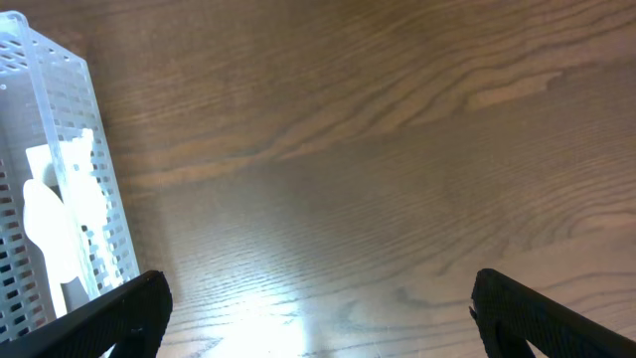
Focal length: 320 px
the spot at (542,31) depth value = 14.3in.
the spot at (360,18) camera range = 13.9in.
viewer distance to the spot at (155,207) = 14.1in.
the spot at (263,287) depth estimate = 14.5in.
d(the spot at (458,67), the spot at (388,196)) = 6.5in.
